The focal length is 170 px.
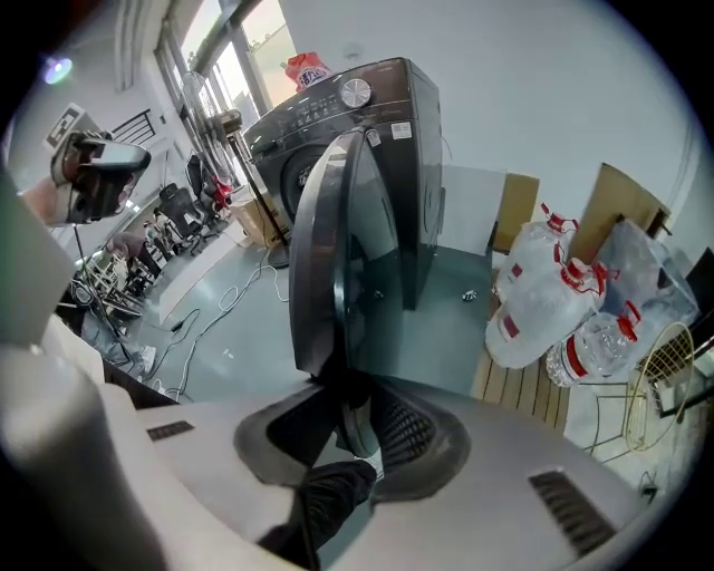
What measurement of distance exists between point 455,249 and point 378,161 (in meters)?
0.82

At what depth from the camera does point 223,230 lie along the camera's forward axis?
2435mm

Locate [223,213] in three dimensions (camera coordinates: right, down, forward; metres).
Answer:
(-2.440, -1.419, 2.465)

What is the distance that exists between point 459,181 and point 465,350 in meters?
0.77

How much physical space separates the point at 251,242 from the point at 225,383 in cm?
151.1

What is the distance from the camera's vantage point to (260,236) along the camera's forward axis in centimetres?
142.1

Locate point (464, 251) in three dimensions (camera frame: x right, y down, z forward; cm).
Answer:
(65.2, -23.7, 90.4)

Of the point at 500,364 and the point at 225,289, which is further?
the point at 225,289

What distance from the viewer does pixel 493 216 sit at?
66.8 centimetres

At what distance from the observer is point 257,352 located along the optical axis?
2.684 feet

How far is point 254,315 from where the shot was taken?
1.00 m

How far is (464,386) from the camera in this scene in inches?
20.27

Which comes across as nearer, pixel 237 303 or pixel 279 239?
pixel 237 303

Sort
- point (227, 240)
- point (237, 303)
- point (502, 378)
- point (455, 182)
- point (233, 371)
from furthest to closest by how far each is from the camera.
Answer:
1. point (227, 240)
2. point (237, 303)
3. point (233, 371)
4. point (455, 182)
5. point (502, 378)

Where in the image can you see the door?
(329, 222)

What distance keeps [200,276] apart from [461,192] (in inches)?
103.16

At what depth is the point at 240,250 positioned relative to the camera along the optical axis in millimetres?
1664

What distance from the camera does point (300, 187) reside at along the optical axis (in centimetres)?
53.5
